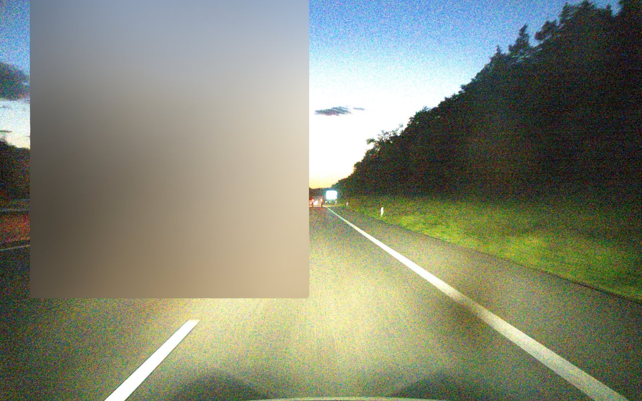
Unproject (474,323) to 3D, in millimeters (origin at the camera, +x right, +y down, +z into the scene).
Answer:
(1900, 1542, 6925)

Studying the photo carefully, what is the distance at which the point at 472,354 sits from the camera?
5521 mm

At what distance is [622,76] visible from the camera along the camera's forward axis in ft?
156

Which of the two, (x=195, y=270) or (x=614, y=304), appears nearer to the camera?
(x=614, y=304)

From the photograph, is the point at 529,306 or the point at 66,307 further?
the point at 529,306

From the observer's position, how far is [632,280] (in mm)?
10008

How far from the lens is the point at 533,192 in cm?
2763

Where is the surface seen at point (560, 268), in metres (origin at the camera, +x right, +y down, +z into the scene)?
(5.47, 1.58, 12.62)

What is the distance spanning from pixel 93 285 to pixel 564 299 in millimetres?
7934

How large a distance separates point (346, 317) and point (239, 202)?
6782cm

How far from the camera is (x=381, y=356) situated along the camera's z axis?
5394mm

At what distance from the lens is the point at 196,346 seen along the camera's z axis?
559cm

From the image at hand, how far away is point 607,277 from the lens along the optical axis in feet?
35.6

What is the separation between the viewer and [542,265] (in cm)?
1354

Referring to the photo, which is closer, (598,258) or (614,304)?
(614,304)

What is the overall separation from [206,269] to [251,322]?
5.24m

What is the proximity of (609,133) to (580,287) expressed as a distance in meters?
16.4

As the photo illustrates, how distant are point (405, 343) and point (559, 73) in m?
48.5

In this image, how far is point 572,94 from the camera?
46724mm

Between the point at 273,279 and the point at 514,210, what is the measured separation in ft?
64.3

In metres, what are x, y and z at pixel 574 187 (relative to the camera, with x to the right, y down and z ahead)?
(11.09, -0.40, 24.15)

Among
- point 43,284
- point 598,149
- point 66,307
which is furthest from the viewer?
point 598,149

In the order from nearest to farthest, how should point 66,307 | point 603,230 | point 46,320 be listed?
1. point 46,320
2. point 66,307
3. point 603,230
